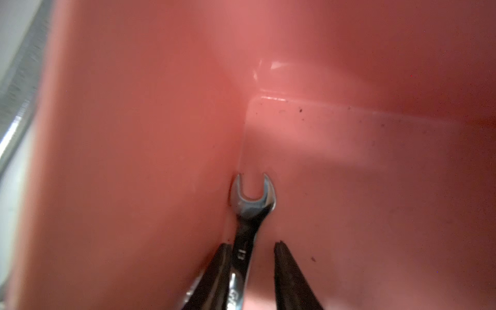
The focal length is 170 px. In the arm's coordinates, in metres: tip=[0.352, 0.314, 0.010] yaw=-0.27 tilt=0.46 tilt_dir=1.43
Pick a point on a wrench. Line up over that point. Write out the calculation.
Wrench: at (252, 211)
Going straight down, the gripper lands at: (248, 253)
Gap right in the image ≈ 0.002 m
Gap up in the image ≈ 0.021 m
Image right, in the arm's axes = (cos(yaw), sin(yaw)) = (cos(-0.27), sin(-0.27)) = (0.964, -0.267)
Image up, in the arm's axes = (-sin(yaw), cos(yaw)) = (0.267, 0.964)
Move = gap right · image right + gap up · image up = 0.002 · (0.964, -0.267) + 0.021 · (0.267, 0.964) = (0.008, 0.020) m
Goal = tip + move = (0.352, 0.314) + (0.008, 0.020) = (0.360, 0.334) m
Distance to move = √(0.008² + 0.020²) = 0.022 m
Lined up to begin with (within 0.02 m)? 0.022 ≥ 0.02, so no
